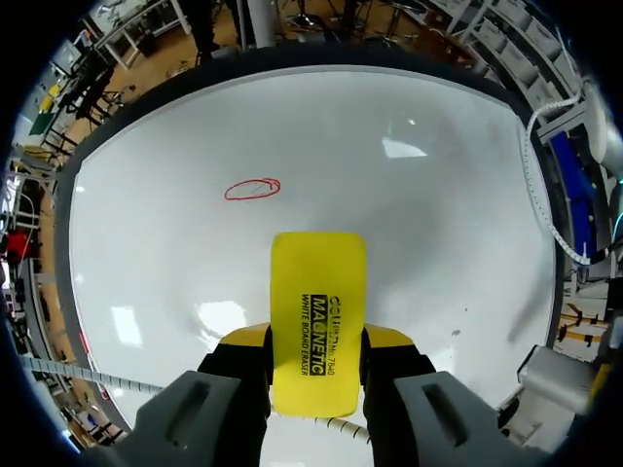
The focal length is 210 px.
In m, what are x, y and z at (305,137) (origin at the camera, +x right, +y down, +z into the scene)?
(-0.011, -0.094, 0.175)

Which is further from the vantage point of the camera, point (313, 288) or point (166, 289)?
point (166, 289)

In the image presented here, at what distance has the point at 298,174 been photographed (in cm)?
17.2

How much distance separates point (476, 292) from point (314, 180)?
0.690 feet

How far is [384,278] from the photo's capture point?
0.554 ft

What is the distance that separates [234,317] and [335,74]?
280 mm

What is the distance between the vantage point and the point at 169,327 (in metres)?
0.16

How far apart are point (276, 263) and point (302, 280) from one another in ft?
0.05

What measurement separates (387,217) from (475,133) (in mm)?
195

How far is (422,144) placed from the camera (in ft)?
0.59

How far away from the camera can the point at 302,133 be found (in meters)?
0.18

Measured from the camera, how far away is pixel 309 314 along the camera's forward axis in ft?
0.29

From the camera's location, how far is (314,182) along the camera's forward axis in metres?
0.17

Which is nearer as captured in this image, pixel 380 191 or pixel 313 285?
pixel 313 285

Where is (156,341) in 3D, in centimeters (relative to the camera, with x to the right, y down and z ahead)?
(-17.8, 11.4, 15.4)

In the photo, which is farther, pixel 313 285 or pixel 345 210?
pixel 345 210

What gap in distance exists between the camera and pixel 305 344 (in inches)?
3.41
